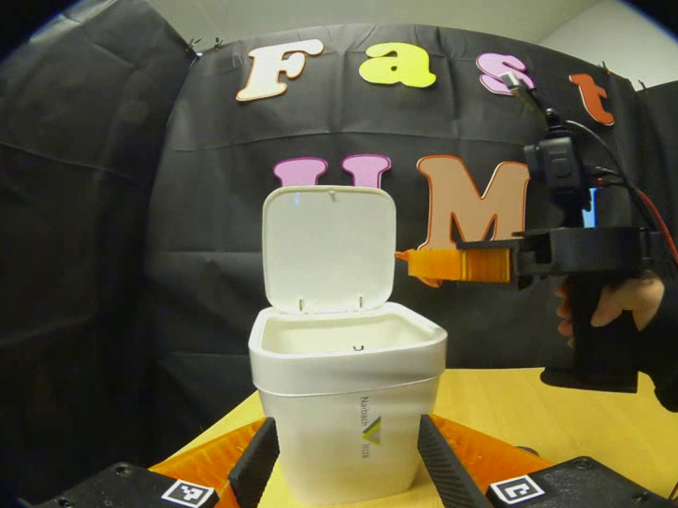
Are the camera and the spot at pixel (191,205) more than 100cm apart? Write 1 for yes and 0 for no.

0

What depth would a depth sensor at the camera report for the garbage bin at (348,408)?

Around 24.7cm.

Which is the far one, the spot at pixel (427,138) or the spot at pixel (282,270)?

The spot at pixel (427,138).

